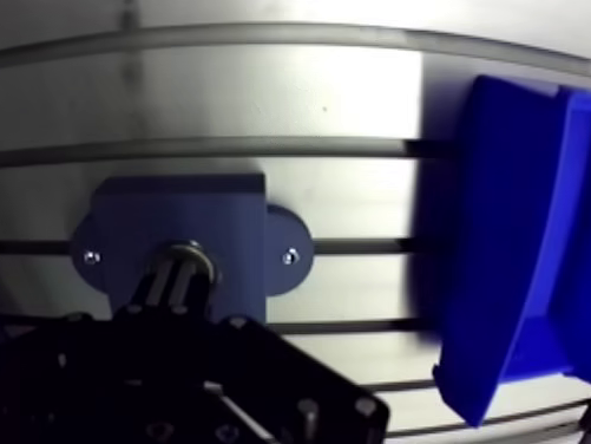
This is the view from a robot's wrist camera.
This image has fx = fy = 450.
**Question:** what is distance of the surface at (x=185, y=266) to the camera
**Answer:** That's 6.6 in.

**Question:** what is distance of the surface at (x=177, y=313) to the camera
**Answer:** That's 5.1 in.

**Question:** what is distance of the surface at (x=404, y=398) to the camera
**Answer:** That's 10.7 in.

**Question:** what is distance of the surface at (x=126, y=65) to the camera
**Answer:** That's 7.0 in.

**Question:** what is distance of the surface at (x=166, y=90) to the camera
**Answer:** That's 7.2 in.

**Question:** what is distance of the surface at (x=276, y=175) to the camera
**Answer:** That's 8.0 in.

